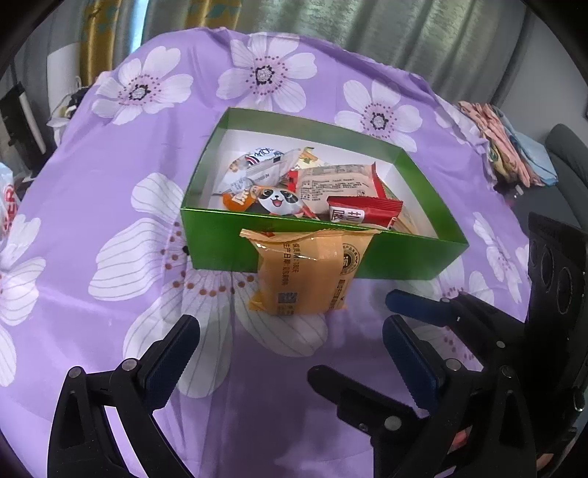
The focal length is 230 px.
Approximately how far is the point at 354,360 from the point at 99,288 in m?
0.224

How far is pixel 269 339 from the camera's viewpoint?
16.2 centimetres

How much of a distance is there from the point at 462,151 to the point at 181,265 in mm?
709

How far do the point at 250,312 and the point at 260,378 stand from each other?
5.3 centimetres

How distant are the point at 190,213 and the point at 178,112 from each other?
35.9 centimetres

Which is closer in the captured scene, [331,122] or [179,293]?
[179,293]

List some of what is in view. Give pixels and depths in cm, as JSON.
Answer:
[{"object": "panda packet", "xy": [279, 200], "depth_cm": 16.8}, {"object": "red packet", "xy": [364, 213], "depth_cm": 17.3}, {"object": "orange snack packet", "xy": [305, 272], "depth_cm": 13.5}]

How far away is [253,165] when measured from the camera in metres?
0.193

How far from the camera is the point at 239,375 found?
0.139 m

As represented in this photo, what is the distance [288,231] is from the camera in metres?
0.148

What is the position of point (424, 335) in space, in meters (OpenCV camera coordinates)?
(0.135, 0.086, 0.191)

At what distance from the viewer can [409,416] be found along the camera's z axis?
60mm

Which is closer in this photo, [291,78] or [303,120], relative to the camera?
[303,120]

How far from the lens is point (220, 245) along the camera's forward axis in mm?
158

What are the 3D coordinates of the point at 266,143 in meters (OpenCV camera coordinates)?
(-0.035, -0.152, 0.291)

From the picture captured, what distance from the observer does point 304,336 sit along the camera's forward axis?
170mm

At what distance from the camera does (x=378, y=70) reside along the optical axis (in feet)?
1.256

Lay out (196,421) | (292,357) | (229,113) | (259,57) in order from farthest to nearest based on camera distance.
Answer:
(259,57) → (229,113) → (292,357) → (196,421)
